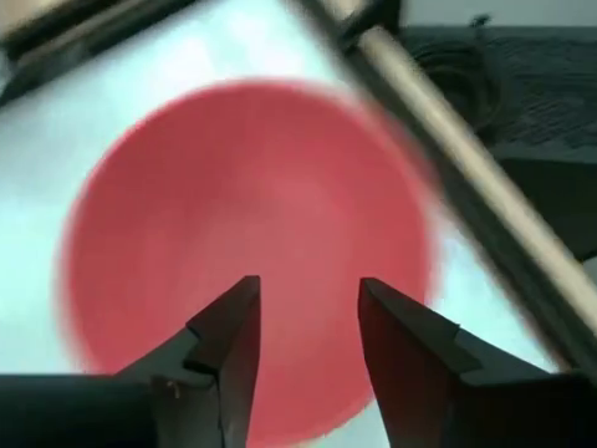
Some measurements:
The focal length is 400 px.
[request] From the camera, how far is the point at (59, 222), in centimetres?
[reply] 34.4 centimeters
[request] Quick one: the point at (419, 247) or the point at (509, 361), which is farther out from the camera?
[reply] the point at (419, 247)
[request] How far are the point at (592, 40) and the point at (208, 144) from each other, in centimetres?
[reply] 71.8 centimeters
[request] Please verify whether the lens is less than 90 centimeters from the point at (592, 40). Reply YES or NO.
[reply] YES
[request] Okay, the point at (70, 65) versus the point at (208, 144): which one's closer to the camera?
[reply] the point at (208, 144)
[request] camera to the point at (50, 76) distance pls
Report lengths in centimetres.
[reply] 39.2 centimeters
